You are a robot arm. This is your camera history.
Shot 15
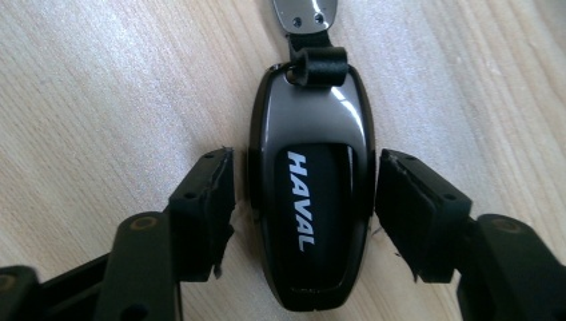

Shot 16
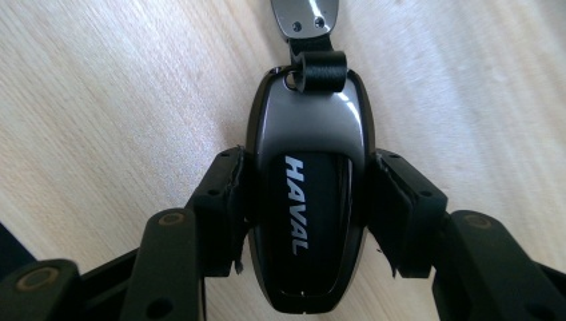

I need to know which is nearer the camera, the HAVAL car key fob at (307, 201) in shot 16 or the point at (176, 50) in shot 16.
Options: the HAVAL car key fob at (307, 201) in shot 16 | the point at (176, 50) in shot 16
the HAVAL car key fob at (307, 201) in shot 16
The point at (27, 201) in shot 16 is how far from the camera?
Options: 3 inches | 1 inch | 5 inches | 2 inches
5 inches
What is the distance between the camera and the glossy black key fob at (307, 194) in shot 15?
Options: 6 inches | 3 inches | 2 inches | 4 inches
4 inches
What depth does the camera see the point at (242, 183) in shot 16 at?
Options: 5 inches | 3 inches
3 inches
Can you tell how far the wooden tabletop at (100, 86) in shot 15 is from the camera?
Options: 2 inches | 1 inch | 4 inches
4 inches
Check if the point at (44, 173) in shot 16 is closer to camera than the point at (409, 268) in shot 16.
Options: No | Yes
No
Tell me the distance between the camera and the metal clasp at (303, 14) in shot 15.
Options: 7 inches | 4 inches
4 inches
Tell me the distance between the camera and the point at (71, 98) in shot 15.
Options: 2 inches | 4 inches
4 inches
